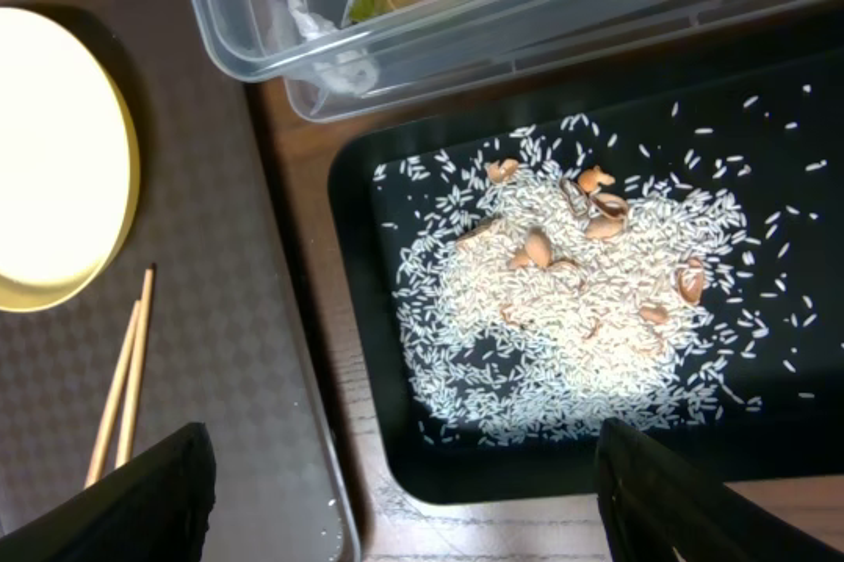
How far should you strafe to line up with the yellow plate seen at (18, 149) (m)? Roughly is fine.
Left: 0.25 m

Distance the end effector must still advance to draw level with the yellow plate (m)? Roughly is fine.
0.26 m

wrist cam says up or down from the gripper axis for the yellow plate?
Up

If I wanted my jaws lined up with the black tray seen at (822, 435), how far would I slide sideways (m)? Roughly is fine.
Right: 0.20 m

In the direction the gripper is pointing, how far off is the black tray seen at (822, 435) (m)? Roughly is fine.
0.11 m

